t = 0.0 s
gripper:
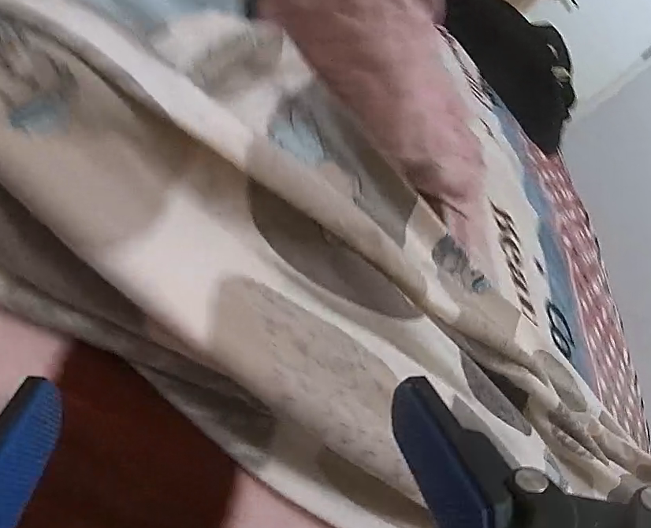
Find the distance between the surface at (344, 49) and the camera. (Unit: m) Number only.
0.243
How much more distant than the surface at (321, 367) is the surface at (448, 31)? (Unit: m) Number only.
0.774
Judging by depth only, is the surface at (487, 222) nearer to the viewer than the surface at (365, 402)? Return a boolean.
False
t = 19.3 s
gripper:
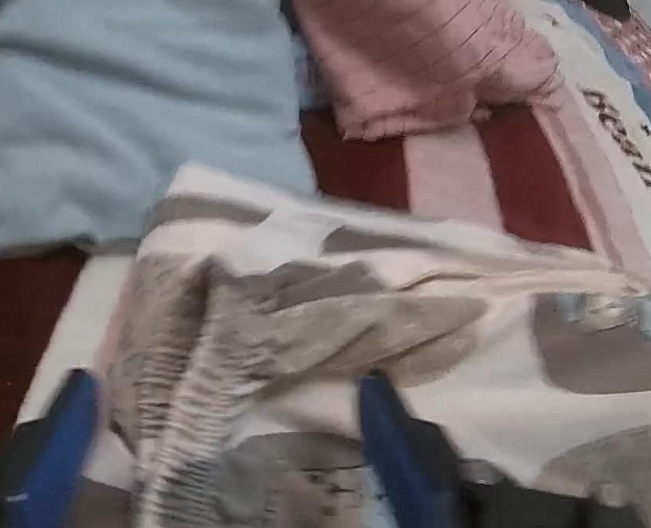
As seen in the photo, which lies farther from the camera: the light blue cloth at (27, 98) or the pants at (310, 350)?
light blue cloth
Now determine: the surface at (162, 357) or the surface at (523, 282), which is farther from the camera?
surface at (523, 282)
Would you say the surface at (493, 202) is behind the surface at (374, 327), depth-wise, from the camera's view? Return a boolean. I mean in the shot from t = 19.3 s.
True
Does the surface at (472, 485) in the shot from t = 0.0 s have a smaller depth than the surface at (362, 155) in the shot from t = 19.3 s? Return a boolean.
True
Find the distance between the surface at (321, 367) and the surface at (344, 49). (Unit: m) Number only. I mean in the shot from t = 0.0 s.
0.175
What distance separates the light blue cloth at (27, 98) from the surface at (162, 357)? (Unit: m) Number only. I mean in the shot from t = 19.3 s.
0.169
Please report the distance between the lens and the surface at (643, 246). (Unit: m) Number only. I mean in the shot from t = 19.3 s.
0.315
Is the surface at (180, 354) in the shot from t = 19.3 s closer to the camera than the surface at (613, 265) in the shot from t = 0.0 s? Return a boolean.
True
